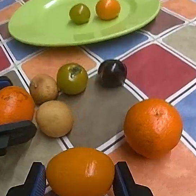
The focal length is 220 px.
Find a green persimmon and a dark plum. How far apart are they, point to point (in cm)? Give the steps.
Green persimmon: at (72, 78), depth ≈ 18.4 cm
Dark plum: at (112, 73), depth ≈ 18.1 cm
Difference in the image plane ≈ 3.4 cm
Depth difference = 18.4 - 18.1 = 0.3 cm
Total distance = sqrt(difference in the image plane^2 + depth difference^2) = sqrt(3.4^2 + 0.3^2) = 3.4 cm
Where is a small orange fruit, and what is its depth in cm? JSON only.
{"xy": [108, 8], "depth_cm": 25.8}
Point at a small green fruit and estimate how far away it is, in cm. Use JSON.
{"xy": [79, 14], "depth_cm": 26.4}
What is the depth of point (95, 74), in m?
0.211
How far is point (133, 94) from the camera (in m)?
0.187
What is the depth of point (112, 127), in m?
0.169
